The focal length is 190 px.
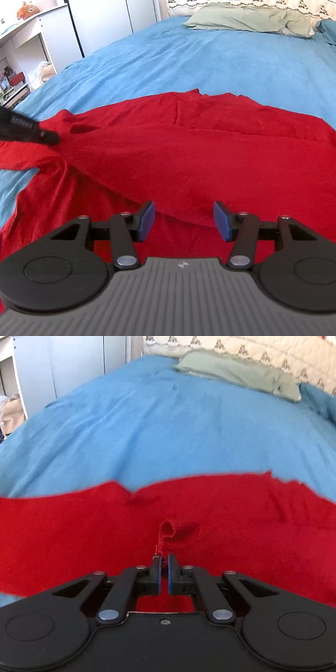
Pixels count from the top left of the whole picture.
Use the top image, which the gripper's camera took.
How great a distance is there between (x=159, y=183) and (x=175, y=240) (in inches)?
1.87

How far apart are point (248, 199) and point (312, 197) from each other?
2.16 inches

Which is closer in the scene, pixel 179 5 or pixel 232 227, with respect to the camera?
pixel 232 227

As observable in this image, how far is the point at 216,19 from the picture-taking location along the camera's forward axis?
68.3 cm

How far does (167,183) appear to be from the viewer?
15.4cm

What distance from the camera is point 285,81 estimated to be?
0.857 feet

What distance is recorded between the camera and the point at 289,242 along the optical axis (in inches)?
2.39

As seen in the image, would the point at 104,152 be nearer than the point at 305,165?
No

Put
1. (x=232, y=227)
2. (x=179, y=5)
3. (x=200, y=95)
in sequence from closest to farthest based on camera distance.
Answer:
(x=232, y=227)
(x=200, y=95)
(x=179, y=5)

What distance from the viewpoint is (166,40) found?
1.965ft

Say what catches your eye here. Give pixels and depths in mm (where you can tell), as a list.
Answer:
- pale green cloth (244,18): 627 mm
- blue sheet (206,59)

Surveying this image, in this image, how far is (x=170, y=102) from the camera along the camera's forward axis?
0.871ft

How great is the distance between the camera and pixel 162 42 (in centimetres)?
58.7

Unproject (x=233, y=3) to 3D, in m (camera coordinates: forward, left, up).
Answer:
(0.816, -0.382, 1.026)

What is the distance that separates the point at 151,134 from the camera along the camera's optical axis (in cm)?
19.0

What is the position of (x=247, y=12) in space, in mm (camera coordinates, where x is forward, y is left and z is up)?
(623, -354, 734)

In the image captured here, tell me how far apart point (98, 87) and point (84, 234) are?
36.5 cm

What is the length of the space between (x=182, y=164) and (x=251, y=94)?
0.556 feet
